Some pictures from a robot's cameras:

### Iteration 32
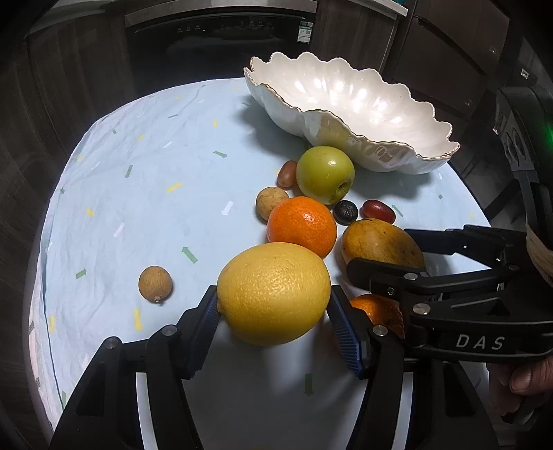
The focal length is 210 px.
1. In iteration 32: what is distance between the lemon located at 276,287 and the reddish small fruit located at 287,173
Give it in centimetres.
approx 11.8cm
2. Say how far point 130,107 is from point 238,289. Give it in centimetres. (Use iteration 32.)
I'd say 36.8cm.

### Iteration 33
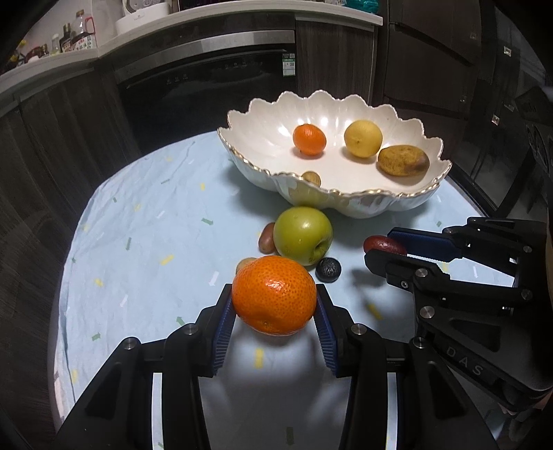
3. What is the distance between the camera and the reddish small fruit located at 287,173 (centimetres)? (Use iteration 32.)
About 17.8cm.

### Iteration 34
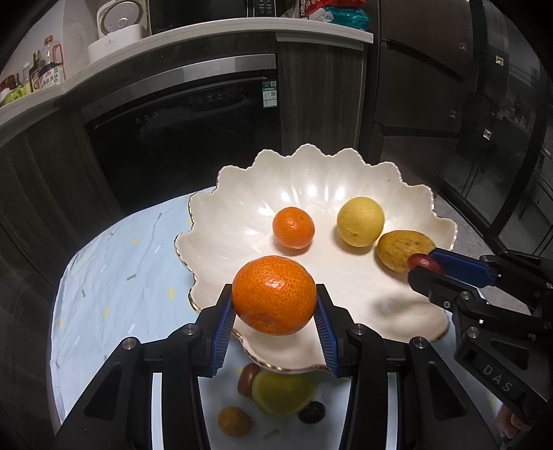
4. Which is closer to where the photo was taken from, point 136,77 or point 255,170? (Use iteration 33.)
The nearer one is point 255,170.

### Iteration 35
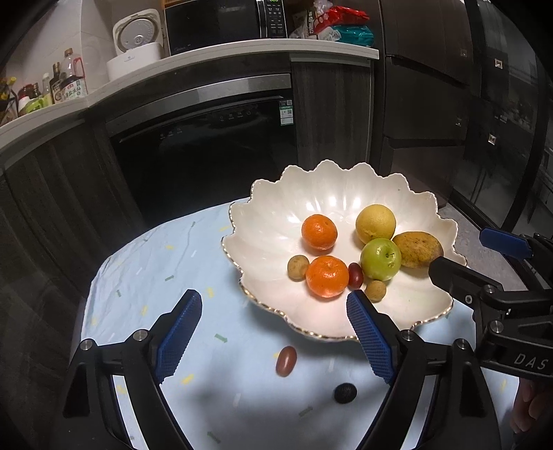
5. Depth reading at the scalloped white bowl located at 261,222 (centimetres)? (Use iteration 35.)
Estimated at 28.5cm.
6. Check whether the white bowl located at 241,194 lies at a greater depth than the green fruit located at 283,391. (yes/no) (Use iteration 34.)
Yes.
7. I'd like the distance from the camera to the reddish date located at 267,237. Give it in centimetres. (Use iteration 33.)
18.8cm, roughly.
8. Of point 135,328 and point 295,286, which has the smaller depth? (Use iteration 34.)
Going with point 295,286.
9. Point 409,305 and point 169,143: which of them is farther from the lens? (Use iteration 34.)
My answer is point 169,143.
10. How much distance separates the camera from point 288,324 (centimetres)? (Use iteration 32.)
I'd estimate 8.7cm.
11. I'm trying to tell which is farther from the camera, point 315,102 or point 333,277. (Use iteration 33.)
Point 315,102 is further.
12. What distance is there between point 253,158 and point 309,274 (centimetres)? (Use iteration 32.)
Roughly 14.5cm in a straight line.
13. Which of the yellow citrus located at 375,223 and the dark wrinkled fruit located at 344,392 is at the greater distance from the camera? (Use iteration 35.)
Farther: the yellow citrus
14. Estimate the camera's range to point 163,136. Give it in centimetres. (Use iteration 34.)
About 51.2cm from the camera.
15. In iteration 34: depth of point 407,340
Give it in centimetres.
Roughly 12.6cm from the viewpoint.
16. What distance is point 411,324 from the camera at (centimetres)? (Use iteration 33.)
13.5cm.
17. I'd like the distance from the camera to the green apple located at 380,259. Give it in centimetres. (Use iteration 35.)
Approximately 20.4cm.
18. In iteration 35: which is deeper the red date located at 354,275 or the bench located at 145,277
The bench is farther.
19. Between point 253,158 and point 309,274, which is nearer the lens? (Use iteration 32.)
Should be point 309,274.
